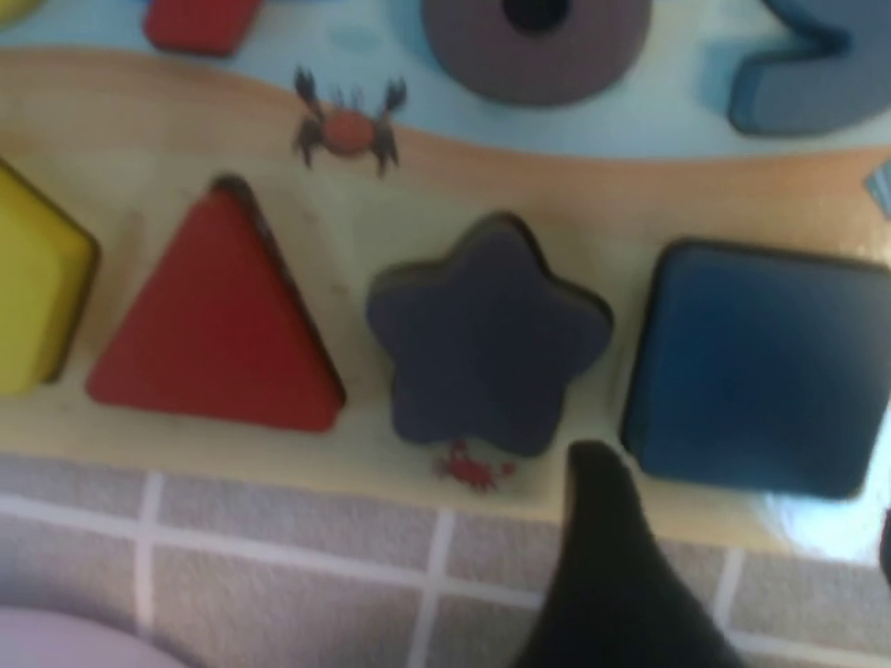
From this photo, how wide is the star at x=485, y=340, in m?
~0.033 m
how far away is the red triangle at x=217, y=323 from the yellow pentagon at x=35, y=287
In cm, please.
~2.5 cm
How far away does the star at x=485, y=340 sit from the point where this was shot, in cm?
~11.8 cm
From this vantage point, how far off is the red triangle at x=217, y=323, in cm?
~11.9 cm
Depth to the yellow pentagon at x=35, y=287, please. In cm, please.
~11.8 cm
